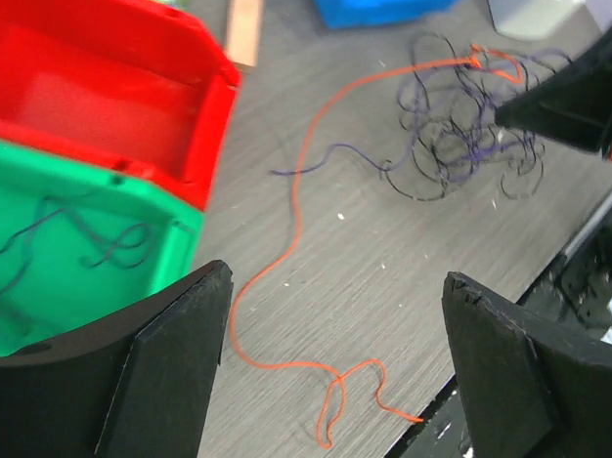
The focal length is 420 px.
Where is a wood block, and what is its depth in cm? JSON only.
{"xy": [239, 33], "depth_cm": 36.9}
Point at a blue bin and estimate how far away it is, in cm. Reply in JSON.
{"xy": [348, 9], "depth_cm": 37.3}
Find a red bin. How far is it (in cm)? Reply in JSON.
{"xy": [83, 72], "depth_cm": 32.5}
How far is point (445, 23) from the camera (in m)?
0.489
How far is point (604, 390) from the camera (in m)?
0.056
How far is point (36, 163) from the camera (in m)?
0.236
